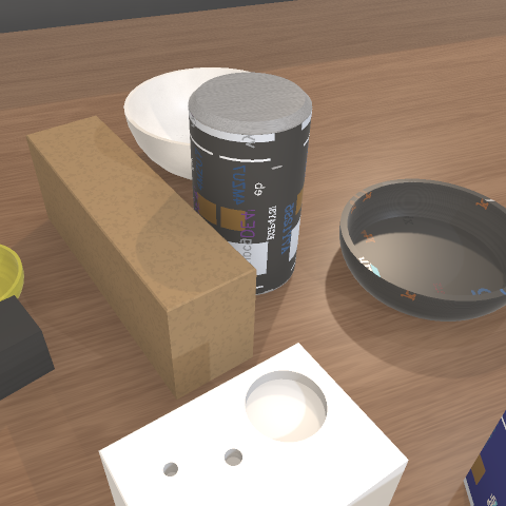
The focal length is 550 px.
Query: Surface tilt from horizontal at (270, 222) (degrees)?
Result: 90°.
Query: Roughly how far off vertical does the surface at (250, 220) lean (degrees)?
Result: 0°.
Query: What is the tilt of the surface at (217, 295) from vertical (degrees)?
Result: 0°.
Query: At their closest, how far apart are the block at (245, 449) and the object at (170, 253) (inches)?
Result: 1.7 inches.
